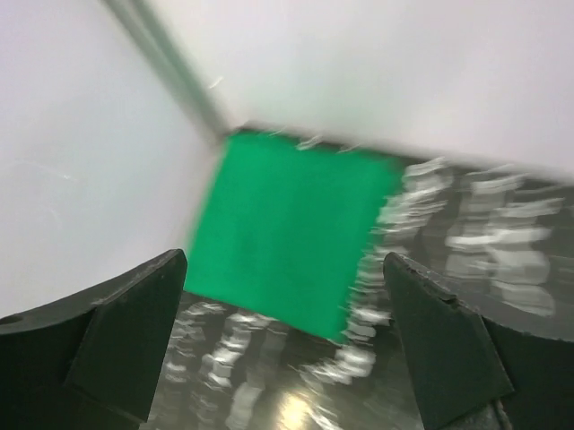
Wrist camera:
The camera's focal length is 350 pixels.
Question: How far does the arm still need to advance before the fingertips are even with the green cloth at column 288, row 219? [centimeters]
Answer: 20.6 centimeters

